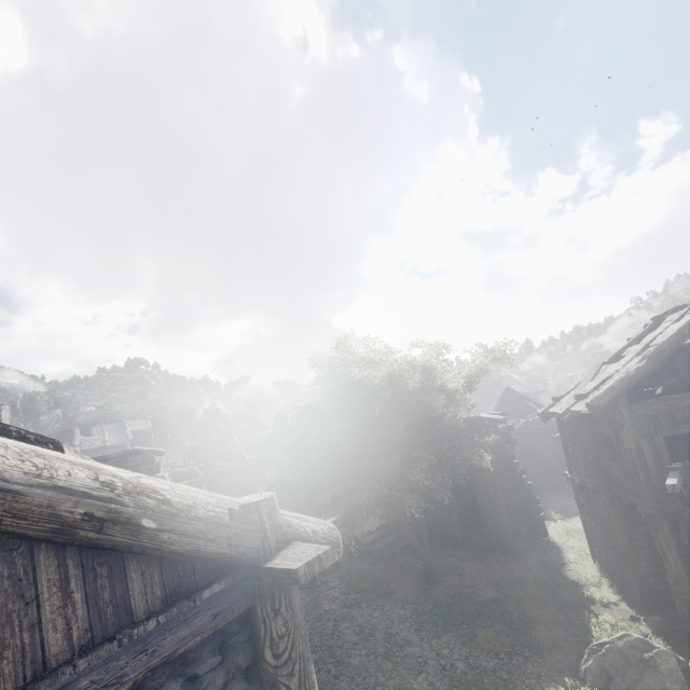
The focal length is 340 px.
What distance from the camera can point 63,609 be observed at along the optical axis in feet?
7.11

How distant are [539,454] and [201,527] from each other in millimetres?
33287

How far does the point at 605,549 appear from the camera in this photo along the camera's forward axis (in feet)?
43.1

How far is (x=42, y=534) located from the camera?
214 cm

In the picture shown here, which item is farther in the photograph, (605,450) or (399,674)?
(605,450)

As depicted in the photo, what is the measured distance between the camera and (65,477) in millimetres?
2262

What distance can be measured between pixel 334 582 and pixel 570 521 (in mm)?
15651

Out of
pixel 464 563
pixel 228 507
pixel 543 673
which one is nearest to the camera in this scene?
pixel 228 507

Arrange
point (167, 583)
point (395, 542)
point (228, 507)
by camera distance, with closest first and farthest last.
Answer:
point (167, 583)
point (228, 507)
point (395, 542)

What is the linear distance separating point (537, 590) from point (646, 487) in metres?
5.74

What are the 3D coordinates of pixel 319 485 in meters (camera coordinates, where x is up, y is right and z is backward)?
(-5.46, -0.98, -13.40)

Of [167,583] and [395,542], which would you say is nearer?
[167,583]

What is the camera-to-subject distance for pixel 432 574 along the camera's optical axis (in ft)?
49.3

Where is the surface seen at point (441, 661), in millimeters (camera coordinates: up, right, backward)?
(-9272, 2827, -10109)

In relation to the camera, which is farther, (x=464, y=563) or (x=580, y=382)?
(x=464, y=563)

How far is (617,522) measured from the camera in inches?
474

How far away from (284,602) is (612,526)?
46.2 ft

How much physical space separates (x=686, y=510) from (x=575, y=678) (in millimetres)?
5201

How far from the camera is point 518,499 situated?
791 inches

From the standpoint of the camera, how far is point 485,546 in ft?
59.6

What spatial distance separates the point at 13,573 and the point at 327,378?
12.9 meters

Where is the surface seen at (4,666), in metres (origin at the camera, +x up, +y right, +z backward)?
(-1.79, -1.89, -1.92)

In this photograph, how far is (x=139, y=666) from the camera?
7.41ft
